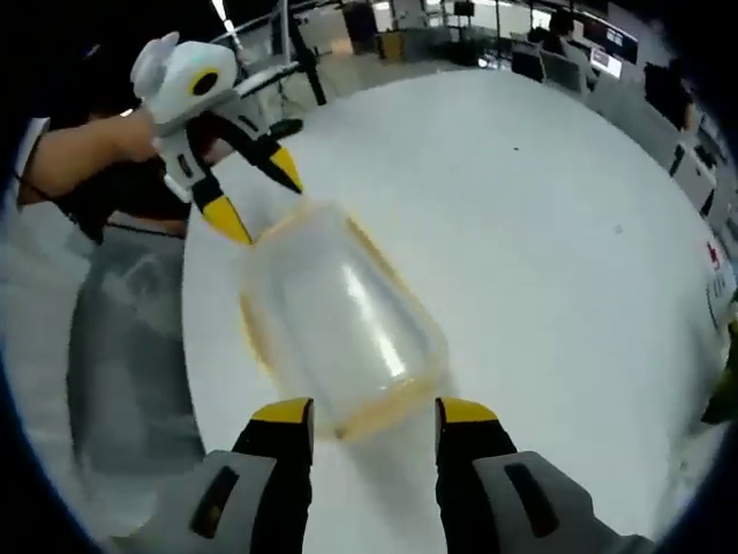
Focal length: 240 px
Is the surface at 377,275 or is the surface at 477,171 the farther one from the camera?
The surface at 477,171.
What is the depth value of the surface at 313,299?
249 mm.
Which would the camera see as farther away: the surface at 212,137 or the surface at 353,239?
The surface at 353,239.
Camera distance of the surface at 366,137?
387 mm.
